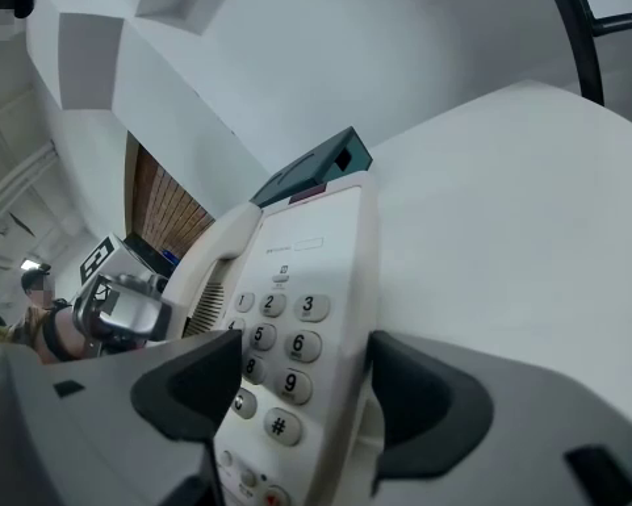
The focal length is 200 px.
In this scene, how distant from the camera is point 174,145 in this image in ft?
1.637

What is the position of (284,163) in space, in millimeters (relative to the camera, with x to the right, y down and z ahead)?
(-87, -252, 522)

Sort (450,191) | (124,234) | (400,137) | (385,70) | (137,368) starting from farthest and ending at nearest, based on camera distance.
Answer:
1. (124,234)
2. (385,70)
3. (400,137)
4. (450,191)
5. (137,368)

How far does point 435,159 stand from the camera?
0.681 ft

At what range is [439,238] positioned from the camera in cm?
14.2

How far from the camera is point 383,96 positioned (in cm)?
39.8

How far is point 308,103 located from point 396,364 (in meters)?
0.563

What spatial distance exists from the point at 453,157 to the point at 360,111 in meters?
0.356

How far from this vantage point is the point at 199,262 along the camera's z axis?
14.5 cm

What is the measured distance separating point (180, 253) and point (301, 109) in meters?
1.926

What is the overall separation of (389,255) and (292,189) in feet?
0.488

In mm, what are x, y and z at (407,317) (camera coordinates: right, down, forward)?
(59, 42, 121)

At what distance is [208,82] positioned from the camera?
1.202 ft

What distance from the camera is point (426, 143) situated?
243 millimetres

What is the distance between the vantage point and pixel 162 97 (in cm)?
36.6

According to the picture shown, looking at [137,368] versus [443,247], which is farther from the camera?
[443,247]

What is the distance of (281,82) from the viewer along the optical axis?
393 mm

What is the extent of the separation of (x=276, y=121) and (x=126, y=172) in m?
1.086

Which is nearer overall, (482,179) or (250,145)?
(482,179)

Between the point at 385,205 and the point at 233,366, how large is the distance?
20.4cm

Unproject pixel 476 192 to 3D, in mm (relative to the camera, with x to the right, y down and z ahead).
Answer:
(139, -49, 142)

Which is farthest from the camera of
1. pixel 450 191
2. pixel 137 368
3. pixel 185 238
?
pixel 185 238

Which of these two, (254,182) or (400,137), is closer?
(400,137)
